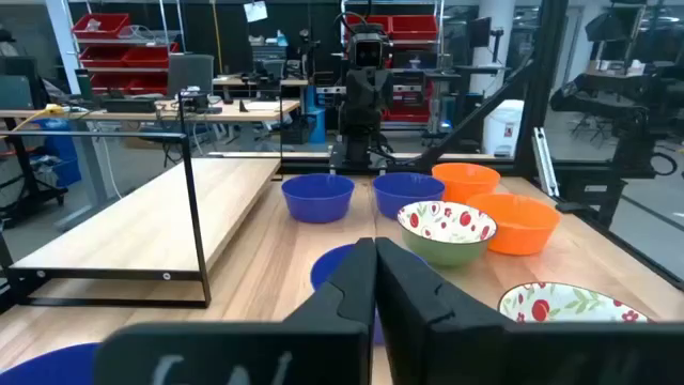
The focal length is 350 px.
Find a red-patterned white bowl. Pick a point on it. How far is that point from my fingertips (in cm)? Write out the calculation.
Where the fingertips would meet: at (377, 257), depth ~ 11.0 cm
Red-patterned white bowl: at (538, 301), depth ~ 30.6 cm
Forward = object depth - fingertip depth = 30.6 - 11.0 = 19.6 cm
Right of the fingertips ~ 16.2 cm
Down from the fingertips ~ 7.3 cm
Distance = sqrt(forward**2 + right**2 + down**2) = sqrt(19.6**2 + 16.2**2 + 7.3**2) = 26.5 cm
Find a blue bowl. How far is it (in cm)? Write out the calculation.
Position in the image: (322, 206)
Edge pixels: (285, 198), (350, 198)
Apparent span = 350 - 285 = 65 px
True span ~ 9.9 cm
Depth = focal length * true span / apparent span = 350 * 9.9 / 65 = 53.3 cm
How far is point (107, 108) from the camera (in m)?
2.156
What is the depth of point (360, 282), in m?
0.074
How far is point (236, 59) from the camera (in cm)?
392.5
